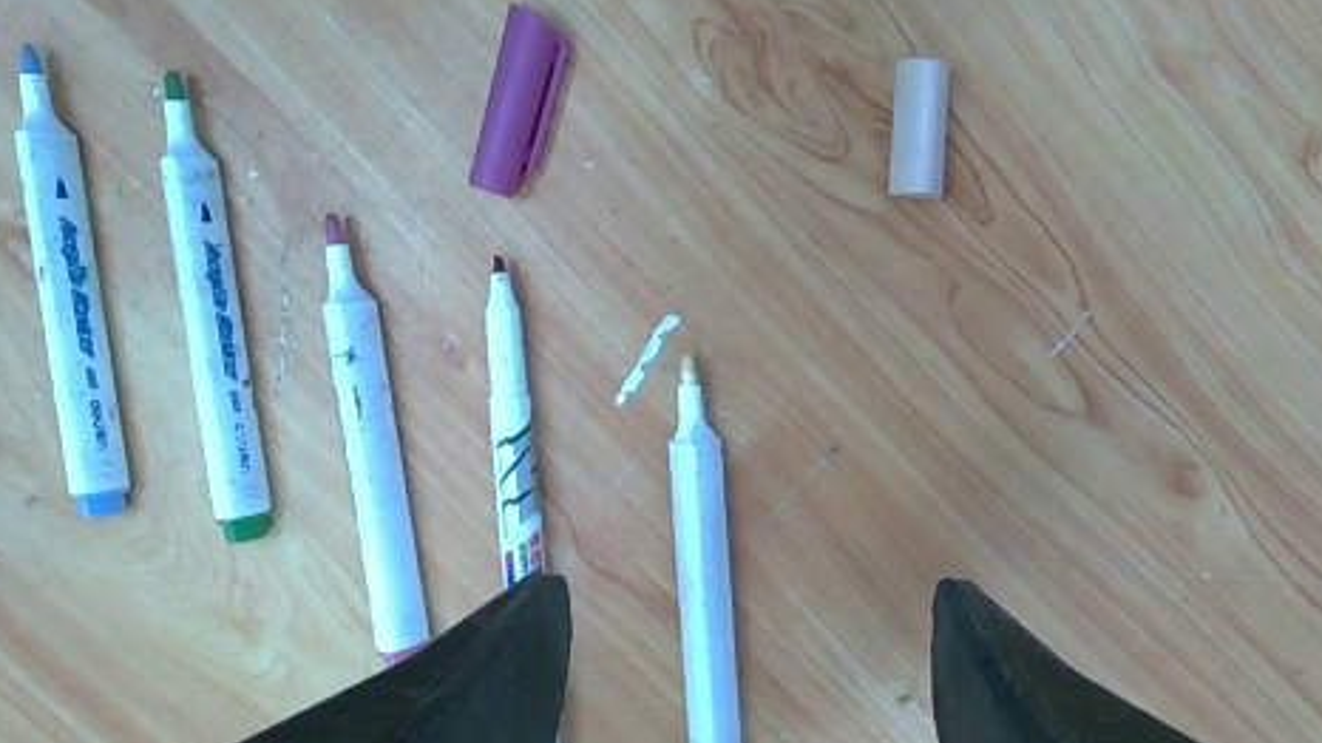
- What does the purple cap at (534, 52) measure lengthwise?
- Around 4.1 centimeters.
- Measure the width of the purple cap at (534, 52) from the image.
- Around 1.5 centimeters.
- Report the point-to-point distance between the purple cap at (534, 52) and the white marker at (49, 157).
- Around 11.8 centimeters.
